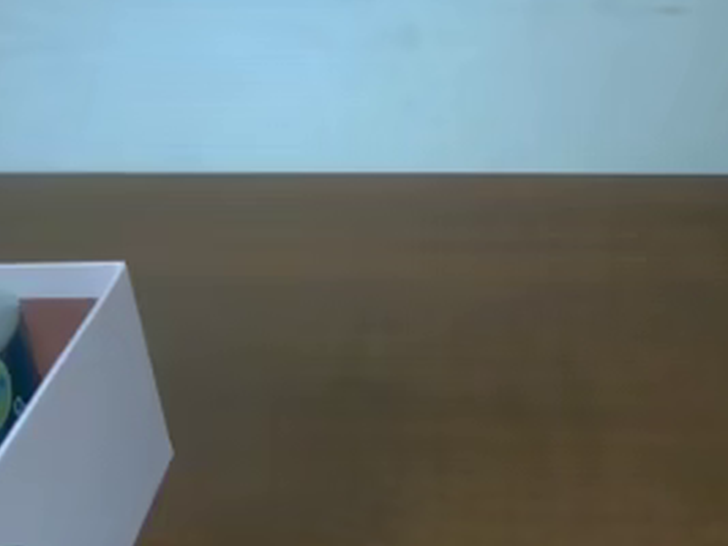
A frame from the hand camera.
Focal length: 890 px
For the point at (344, 462) and the point at (666, 236), whose distance to the camera is larger?
The point at (666, 236)
From this vantage point, how far off is the point at (661, 181)?
590 millimetres
How far away from the viewer does the point at (453, 77) sit?
599 millimetres
Verify: the point at (530, 105) has smaller depth from the camera than the point at (644, 468).
No
